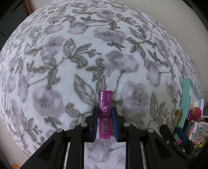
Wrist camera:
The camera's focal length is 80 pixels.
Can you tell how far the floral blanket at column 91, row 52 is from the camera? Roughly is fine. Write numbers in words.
fourteen centimetres

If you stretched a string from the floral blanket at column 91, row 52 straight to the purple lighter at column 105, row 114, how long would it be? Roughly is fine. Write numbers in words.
eleven centimetres

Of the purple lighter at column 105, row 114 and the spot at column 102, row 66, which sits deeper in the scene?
the spot at column 102, row 66

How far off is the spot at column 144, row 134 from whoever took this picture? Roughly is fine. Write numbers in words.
seven centimetres

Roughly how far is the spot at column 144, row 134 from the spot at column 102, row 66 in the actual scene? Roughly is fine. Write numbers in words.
twelve centimetres

